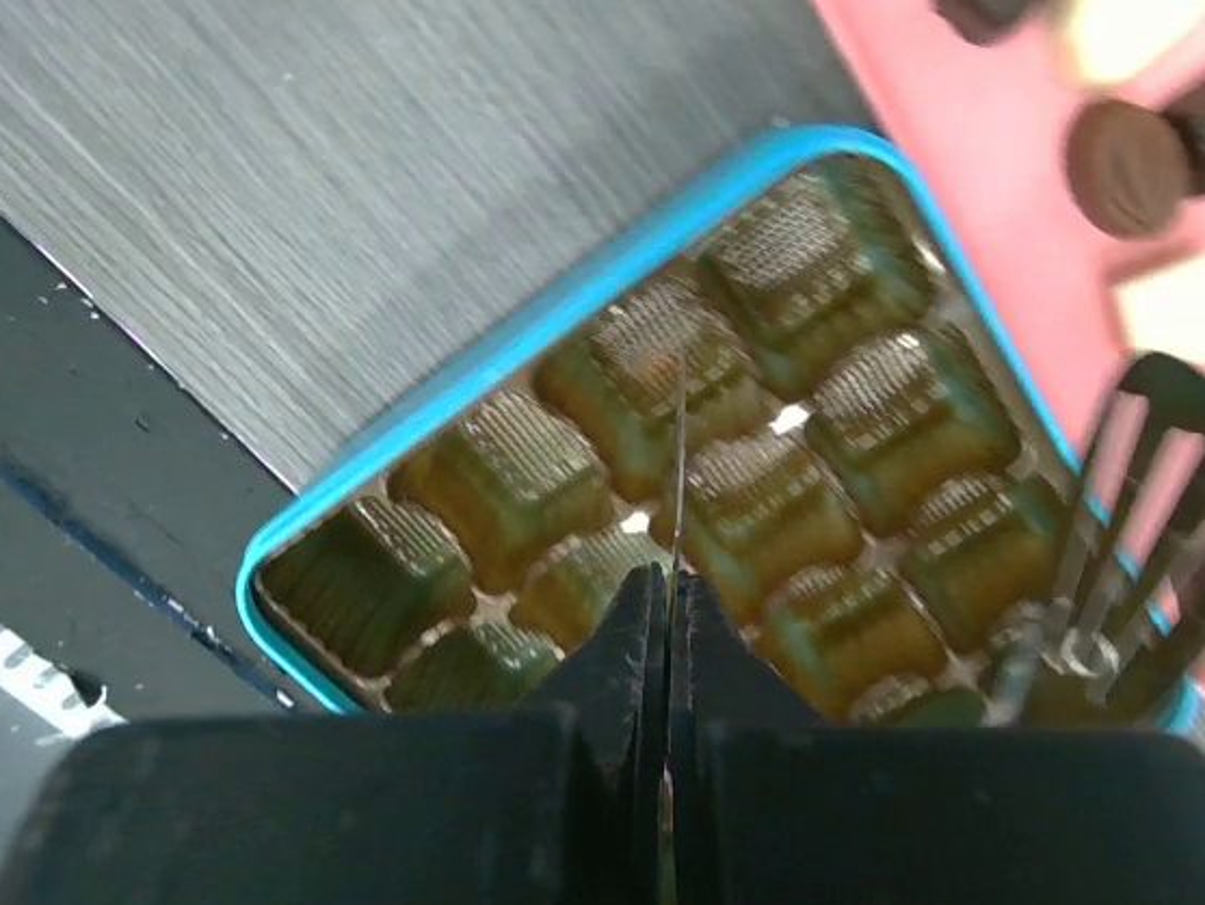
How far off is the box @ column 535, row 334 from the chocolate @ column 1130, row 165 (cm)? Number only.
14.6
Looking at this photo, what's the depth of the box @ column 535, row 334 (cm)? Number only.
17.3
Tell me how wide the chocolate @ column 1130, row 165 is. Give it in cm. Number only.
3.5
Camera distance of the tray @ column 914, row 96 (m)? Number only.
0.204
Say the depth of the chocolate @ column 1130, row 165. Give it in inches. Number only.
7.9
